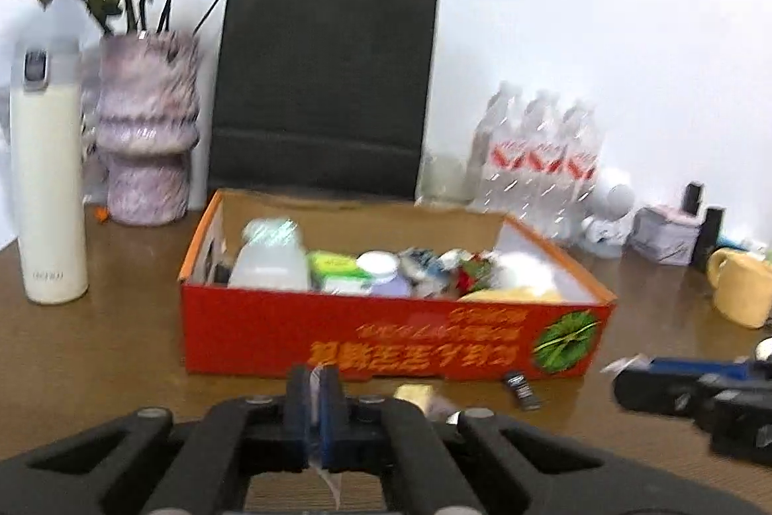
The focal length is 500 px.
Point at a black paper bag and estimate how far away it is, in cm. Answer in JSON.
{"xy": [325, 89], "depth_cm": 55.6}
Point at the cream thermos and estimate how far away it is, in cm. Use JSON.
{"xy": [48, 182], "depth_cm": 36.1}
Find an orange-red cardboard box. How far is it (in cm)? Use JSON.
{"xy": [351, 335], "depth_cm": 32.7}
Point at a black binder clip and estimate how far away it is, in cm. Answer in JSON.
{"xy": [524, 388], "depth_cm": 34.1}
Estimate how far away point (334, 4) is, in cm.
52.7
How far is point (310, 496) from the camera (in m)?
0.245
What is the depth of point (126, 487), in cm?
6.8
